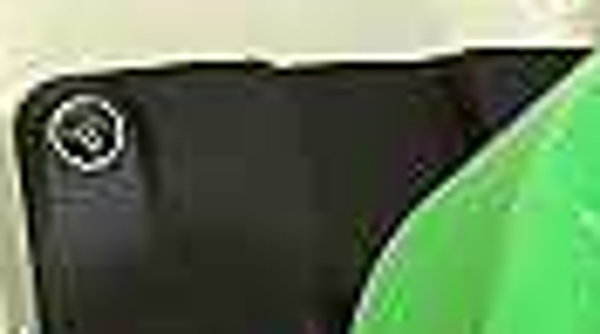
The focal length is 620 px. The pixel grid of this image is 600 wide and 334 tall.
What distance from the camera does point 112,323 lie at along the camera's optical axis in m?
0.417

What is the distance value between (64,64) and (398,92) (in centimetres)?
37.7

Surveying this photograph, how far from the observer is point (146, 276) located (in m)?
0.436

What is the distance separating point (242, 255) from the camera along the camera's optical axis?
1.515 feet

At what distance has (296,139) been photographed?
513 mm

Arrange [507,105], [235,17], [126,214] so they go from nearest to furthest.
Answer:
[126,214]
[507,105]
[235,17]

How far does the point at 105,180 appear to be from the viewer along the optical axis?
45.3 cm

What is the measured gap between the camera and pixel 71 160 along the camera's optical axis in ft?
1.460

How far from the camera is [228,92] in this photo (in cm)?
51.3

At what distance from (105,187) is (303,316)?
0.175 meters

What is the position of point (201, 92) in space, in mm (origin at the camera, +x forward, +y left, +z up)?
(505, 81, 61)

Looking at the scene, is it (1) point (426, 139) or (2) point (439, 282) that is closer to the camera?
(2) point (439, 282)

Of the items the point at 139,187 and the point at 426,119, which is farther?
the point at 426,119

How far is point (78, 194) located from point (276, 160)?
155 mm

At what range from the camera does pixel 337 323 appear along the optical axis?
0.458m

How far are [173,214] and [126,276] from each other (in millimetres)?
58

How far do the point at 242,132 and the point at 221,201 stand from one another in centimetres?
6.2

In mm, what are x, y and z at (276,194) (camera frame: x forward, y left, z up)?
(489, 19, -22)

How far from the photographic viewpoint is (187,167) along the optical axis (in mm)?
477

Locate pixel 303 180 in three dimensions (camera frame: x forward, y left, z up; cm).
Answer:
(50.1, -0.2, -1.1)

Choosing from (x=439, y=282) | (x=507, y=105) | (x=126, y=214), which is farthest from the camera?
(x=507, y=105)

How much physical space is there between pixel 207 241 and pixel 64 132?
0.131 m

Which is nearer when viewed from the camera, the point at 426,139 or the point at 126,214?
the point at 126,214
